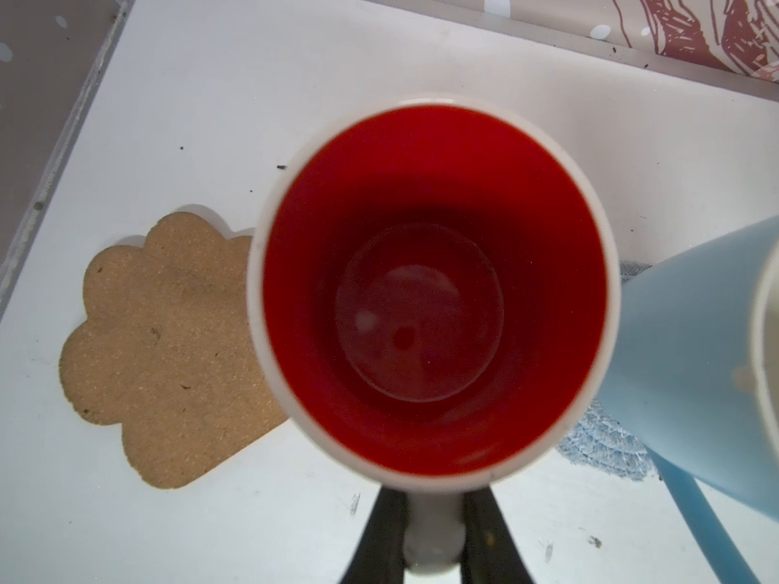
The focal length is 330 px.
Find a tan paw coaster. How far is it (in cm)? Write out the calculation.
Pixel: (159, 366)
Opposite edges: (143, 247), (190, 481)
Apparent size = sqrt((190 - 143)^2 + (481 - 247)^2) = 239 px
Physical size ≈ 11.4 cm
Distance from the camera = focal length * physical size / apparent size = 330 * 11.4 / 239 = 15.7 cm
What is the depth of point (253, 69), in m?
0.198
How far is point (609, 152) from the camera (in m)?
0.198
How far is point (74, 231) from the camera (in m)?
0.179
